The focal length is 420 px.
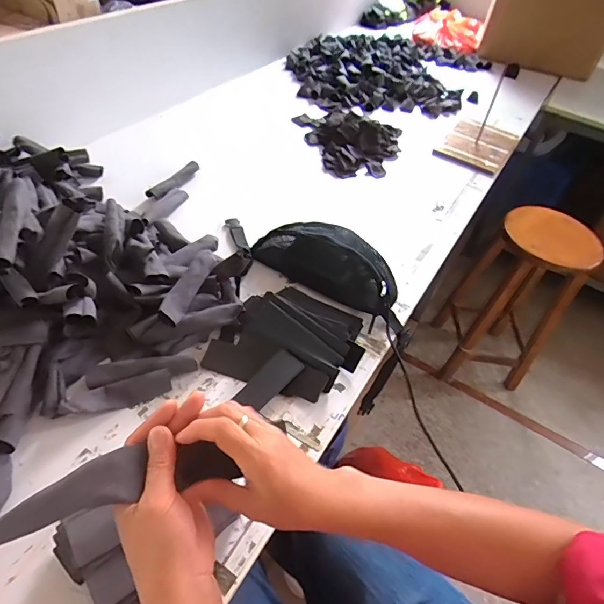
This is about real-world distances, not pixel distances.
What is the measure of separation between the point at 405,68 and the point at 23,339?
144.9 centimetres

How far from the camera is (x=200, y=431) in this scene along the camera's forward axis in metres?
0.337

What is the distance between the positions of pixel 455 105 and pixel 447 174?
359mm

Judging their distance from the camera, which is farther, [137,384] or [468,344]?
[468,344]

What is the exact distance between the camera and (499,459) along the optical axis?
1.413m

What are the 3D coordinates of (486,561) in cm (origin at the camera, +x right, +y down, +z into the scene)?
(15.6, 22.0, 35.8)

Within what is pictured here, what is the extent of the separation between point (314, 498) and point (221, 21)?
4.817 ft

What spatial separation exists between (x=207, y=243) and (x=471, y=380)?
1.286 m

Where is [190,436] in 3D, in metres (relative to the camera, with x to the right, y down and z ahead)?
(-0.090, 0.108, 0.340)

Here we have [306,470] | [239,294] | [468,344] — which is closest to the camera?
[306,470]

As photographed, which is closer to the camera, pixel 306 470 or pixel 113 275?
pixel 306 470

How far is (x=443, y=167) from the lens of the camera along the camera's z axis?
3.826 ft

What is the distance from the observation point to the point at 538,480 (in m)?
1.387

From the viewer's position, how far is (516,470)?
140.4 centimetres

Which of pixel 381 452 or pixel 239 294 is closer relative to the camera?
pixel 239 294

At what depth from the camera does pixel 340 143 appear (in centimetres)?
108.8

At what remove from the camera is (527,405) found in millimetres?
1528

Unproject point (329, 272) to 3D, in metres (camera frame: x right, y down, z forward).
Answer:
(0.049, -0.053, 0.762)

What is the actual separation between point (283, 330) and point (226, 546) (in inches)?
11.72

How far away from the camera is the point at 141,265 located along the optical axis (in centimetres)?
64.4

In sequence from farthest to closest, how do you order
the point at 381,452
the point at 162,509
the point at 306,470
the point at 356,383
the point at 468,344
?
the point at 468,344, the point at 381,452, the point at 356,383, the point at 306,470, the point at 162,509

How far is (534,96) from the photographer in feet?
5.064

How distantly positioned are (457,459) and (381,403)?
0.308m
